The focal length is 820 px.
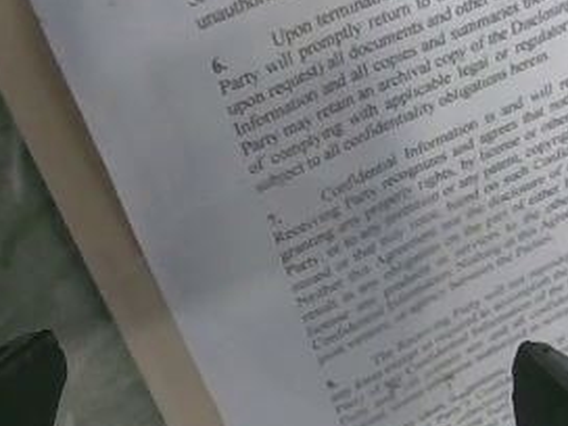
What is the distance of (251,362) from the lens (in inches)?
7.20

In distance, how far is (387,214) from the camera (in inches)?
7.15

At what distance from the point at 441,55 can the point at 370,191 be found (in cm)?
3.2

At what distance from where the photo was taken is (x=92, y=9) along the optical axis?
14.1 centimetres

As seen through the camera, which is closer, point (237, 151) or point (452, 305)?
point (237, 151)

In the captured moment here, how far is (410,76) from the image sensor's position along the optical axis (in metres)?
0.170

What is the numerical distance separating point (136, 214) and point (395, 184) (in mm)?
57

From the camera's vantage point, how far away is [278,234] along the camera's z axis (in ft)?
0.566

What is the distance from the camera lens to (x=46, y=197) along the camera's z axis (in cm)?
15.0

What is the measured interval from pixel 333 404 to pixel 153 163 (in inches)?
3.09

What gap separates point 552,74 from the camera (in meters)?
0.184

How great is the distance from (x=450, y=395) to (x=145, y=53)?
0.398 ft

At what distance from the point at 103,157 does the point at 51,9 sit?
0.027 metres

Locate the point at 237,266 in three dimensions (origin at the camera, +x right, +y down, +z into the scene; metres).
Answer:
(-0.010, 0.011, 0.172)

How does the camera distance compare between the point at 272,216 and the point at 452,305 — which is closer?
the point at 272,216

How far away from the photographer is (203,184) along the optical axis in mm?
162

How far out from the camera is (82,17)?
0.141 meters

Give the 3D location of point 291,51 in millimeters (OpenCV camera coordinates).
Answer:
(2, -31, 158)

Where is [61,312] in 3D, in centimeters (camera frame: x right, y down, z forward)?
(-4.3, 1.9, 16.0)

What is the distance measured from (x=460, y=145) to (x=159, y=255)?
0.071 m
